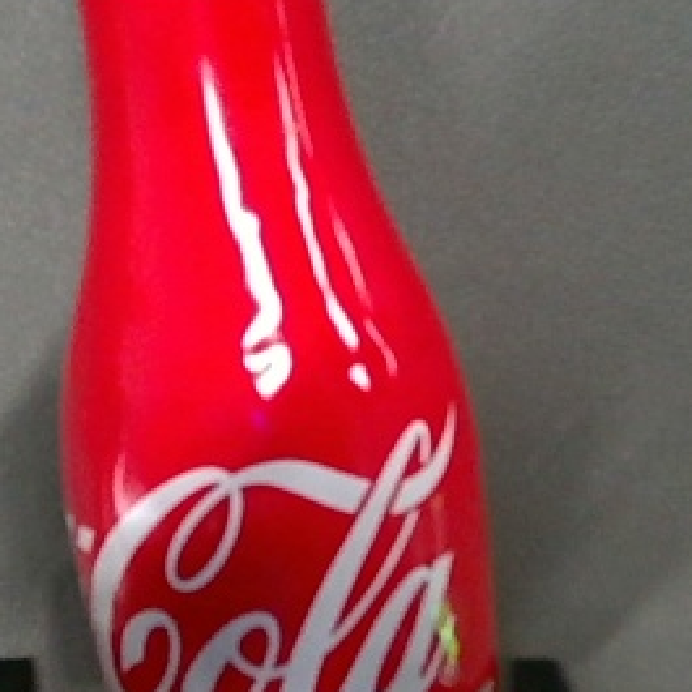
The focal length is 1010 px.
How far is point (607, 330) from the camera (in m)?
0.15
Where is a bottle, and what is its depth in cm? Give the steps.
Location: (275, 479)
Endpoints: (65, 384), (449, 339)
Span in the image = sqrt((449 - 65)^2 + (384 - 339)^2) = 387 px
Real span: about 4.3 cm
Distance from the camera = focal length * real span / span in the image = 1010 * 4.3 / 387 = 11.2 cm
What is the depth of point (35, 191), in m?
0.14
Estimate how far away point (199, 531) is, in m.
0.10
